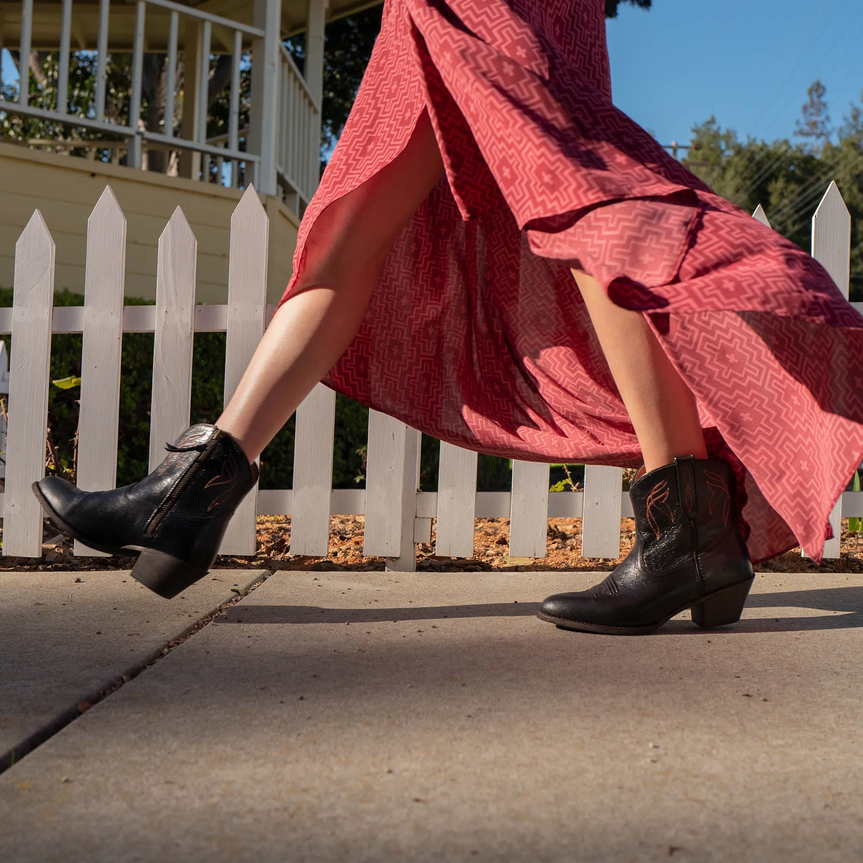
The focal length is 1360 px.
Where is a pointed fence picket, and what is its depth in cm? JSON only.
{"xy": [840, 274], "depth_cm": 232.7}
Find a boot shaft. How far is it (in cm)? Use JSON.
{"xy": [683, 509], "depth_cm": 165.1}
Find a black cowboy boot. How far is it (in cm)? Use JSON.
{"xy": [160, 509], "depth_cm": 165.4}
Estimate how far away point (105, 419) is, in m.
2.275
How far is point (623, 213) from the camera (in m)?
1.521
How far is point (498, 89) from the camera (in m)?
1.603
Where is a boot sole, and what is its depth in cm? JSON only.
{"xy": [700, 612], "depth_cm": 169.1}
